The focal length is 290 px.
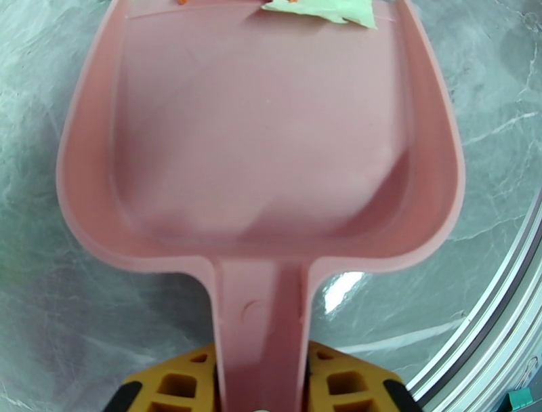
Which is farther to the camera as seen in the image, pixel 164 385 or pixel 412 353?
pixel 412 353

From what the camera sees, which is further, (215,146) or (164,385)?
(215,146)

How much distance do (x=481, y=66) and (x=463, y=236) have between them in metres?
0.099

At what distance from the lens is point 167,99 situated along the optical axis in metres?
0.099

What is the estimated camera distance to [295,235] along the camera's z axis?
0.336 feet

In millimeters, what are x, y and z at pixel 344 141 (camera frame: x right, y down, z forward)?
(29, -26, 100)

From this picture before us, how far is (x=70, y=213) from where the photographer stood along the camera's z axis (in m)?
0.069

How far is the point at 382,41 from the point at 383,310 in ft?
0.387

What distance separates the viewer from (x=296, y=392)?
0.063 metres

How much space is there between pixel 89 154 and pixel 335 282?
0.110m

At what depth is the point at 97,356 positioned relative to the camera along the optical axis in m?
0.117

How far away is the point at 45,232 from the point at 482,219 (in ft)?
0.742

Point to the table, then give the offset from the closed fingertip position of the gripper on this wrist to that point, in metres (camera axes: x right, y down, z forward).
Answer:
(40,325), offset (-0.137, 0.020, 0.026)

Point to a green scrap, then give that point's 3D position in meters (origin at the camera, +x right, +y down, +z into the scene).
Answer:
[324,9], at (0.026, -0.087, 0.096)

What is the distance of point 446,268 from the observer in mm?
116

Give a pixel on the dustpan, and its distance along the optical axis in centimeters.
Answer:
(258,136), 10.1 centimeters

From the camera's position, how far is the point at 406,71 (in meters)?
0.095

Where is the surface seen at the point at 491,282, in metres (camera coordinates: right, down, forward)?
(0.130, 0.040, 0.118)

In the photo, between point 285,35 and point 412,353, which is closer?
point 285,35

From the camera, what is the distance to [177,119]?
0.100 meters
